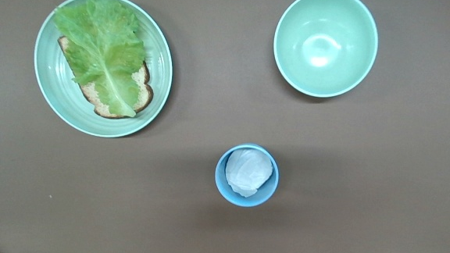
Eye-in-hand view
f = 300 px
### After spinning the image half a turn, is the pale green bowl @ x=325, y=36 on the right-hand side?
no

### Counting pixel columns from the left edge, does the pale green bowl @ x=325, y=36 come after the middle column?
yes

